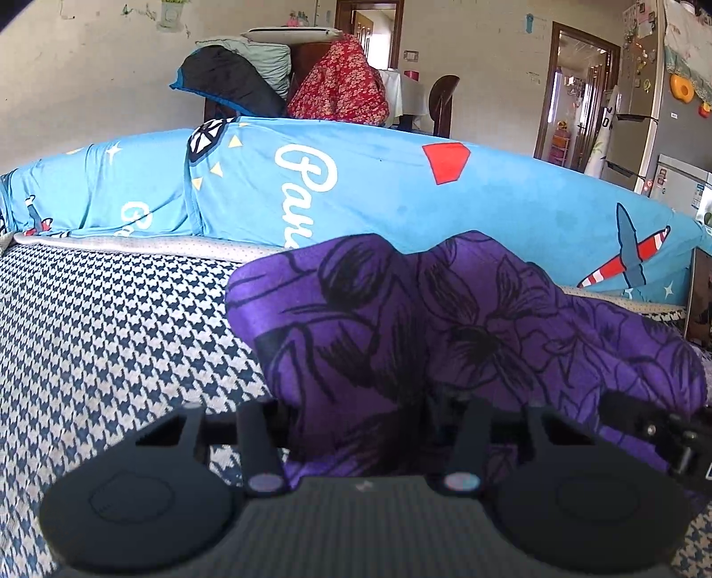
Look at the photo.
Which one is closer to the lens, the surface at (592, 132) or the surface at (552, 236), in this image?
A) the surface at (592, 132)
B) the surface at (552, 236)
B
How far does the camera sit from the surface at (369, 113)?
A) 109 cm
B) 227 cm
A
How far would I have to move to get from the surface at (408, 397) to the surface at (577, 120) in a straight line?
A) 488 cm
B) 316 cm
A
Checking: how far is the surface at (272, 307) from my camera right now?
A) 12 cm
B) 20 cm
A
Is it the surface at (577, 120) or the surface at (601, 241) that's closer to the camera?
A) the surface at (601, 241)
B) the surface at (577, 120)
A
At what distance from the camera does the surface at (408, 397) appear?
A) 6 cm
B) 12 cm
B
